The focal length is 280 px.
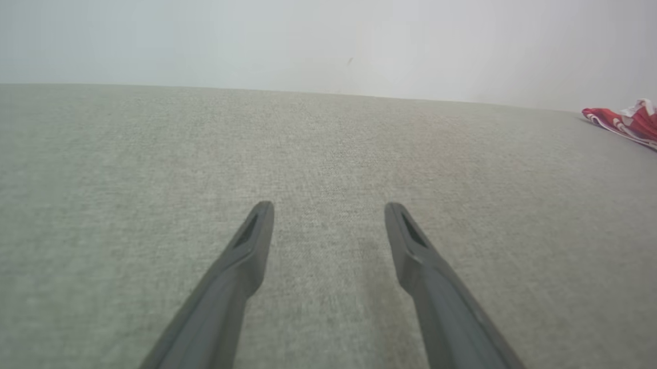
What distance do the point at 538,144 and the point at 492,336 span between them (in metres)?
0.262

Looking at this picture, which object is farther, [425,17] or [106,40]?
[425,17]

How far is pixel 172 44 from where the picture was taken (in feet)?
1.284

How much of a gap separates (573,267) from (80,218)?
0.224 m

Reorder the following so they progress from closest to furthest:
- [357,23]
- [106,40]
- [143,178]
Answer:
[143,178], [106,40], [357,23]

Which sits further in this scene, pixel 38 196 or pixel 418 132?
pixel 418 132

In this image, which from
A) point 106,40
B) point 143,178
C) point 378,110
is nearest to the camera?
point 143,178

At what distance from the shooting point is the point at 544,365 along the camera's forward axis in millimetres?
92

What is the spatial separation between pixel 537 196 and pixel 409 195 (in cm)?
9.3

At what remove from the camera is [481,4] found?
1.602ft

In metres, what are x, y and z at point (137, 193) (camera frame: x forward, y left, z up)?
(0.122, 0.087, -0.004)

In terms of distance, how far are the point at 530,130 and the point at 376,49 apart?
28.7 centimetres

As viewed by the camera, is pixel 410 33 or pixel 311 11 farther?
pixel 410 33

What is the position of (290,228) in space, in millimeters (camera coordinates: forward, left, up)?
(119, 17, -19)

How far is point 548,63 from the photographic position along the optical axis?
60.3 centimetres

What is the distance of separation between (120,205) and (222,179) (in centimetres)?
4.5

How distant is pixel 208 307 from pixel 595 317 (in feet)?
0.498

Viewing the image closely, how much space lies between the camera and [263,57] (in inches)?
17.20

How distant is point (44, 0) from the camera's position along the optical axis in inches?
12.57

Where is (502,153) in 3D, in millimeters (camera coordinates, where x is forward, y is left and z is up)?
(223, -137, 25)

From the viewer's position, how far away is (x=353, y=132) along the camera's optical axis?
208 mm

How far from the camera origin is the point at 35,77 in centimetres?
35.6

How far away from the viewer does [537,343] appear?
0.322ft
